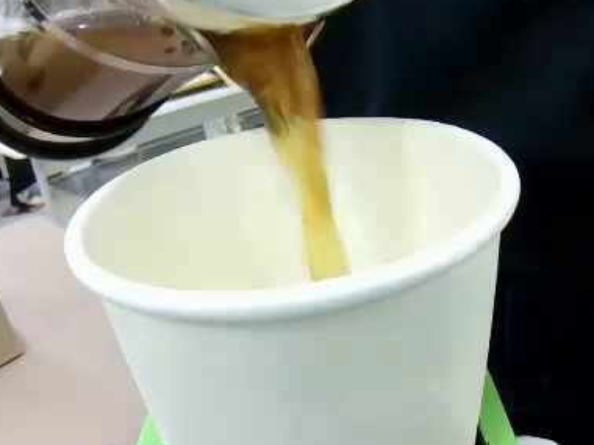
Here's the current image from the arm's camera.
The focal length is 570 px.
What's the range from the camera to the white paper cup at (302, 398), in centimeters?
Approximately 7.2 cm.
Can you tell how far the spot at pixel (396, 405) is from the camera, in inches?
3.0 in, roughly.
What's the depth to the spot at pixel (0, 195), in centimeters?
Somewhere near 417.1 cm.
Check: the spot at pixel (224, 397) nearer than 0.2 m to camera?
yes
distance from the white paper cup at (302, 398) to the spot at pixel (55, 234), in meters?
I'd say 0.732 m.
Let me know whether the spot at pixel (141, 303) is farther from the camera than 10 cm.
no
